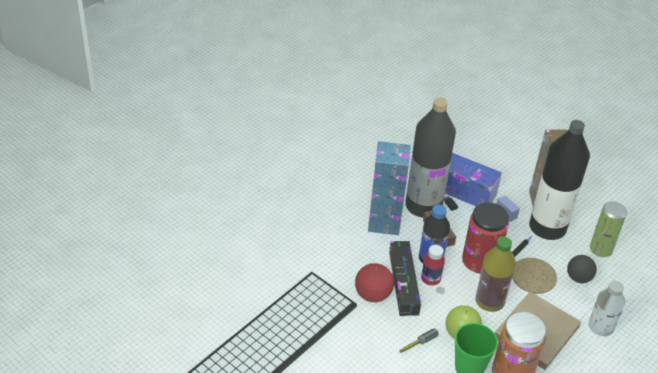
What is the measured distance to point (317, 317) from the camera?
2091mm

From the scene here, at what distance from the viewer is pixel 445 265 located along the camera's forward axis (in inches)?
87.90

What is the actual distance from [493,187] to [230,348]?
72.1 cm

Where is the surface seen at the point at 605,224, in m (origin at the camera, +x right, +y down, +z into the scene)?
(0.604, 0.084, 2.202)

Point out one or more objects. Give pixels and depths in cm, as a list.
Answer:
- cup [474,345]: 203.5 cm
- bottle [433,266]: 214.5 cm

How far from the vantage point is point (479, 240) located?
214.5 cm

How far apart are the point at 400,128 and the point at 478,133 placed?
19.7 cm

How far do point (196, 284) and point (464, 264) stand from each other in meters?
0.59

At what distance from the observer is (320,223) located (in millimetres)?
2305

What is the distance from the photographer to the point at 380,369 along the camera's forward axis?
79.76 inches

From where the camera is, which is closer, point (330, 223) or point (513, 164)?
point (330, 223)

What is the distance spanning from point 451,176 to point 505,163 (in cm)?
20.2

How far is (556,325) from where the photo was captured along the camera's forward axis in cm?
210.1

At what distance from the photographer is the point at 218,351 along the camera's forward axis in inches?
79.43

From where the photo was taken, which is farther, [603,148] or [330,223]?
[603,148]

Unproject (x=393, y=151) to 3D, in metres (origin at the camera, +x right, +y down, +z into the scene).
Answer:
(0.137, -0.074, 2.163)

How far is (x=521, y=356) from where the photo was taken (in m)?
1.92

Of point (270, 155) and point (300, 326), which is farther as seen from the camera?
point (270, 155)
